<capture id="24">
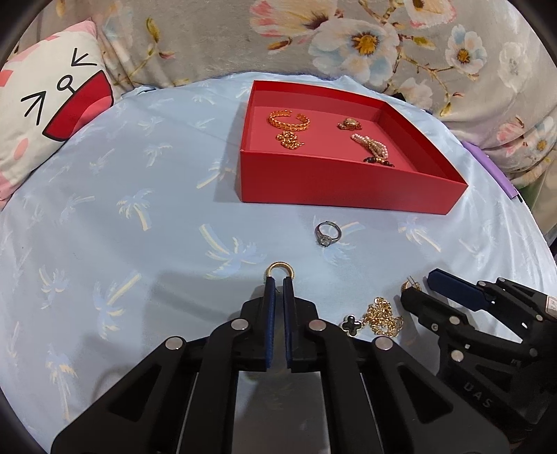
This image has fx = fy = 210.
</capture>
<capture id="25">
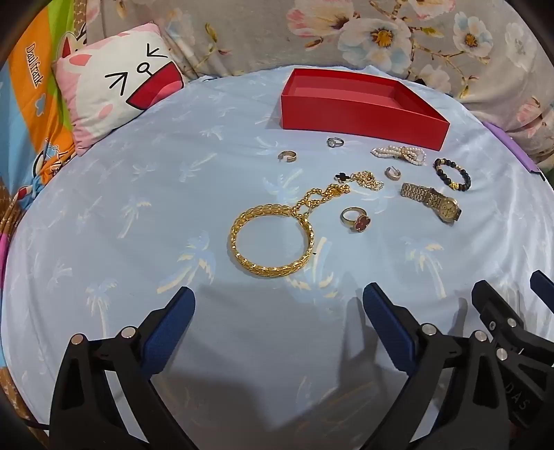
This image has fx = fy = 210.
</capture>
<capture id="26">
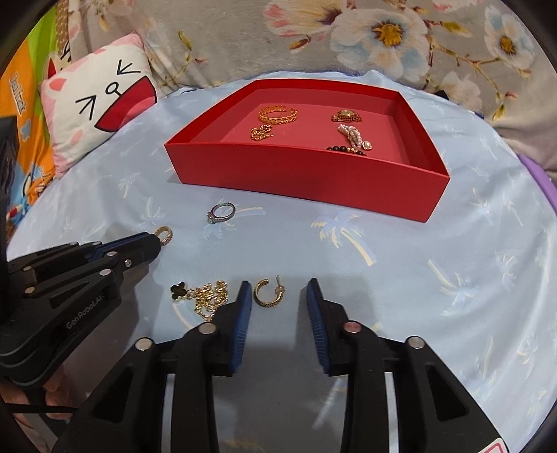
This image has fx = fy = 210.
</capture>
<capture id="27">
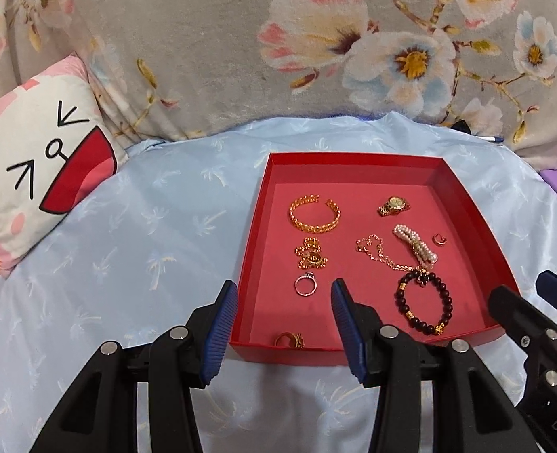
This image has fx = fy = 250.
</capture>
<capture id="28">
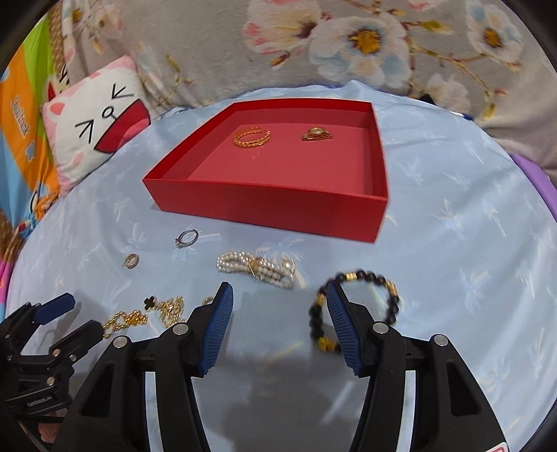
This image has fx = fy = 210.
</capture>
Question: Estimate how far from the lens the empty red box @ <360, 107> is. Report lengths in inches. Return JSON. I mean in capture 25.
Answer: {"value_in": 8.7}

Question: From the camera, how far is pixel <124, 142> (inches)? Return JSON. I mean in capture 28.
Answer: {"value_in": 17.0}

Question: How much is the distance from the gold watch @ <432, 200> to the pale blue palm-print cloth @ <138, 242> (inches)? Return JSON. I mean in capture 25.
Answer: {"value_in": 10.5}

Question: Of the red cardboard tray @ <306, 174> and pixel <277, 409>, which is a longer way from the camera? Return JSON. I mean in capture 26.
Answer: {"value": "red cardboard tray @ <306, 174>"}

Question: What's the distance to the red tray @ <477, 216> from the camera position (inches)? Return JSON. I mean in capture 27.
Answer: {"value_in": 8.2}

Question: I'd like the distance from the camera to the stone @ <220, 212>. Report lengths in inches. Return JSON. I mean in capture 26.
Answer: {"value_in": 6.9}

